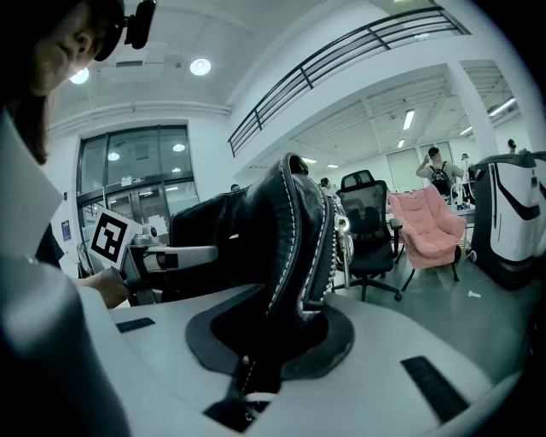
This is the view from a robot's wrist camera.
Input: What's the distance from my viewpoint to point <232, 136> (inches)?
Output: approx. 139 inches
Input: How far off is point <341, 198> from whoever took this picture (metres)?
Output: approx. 1.26 metres
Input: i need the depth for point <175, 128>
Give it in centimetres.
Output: approx. 285 centimetres
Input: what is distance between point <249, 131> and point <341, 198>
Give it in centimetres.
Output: approx. 300 centimetres
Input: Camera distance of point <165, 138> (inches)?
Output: approx. 107 inches
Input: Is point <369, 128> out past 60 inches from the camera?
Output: yes
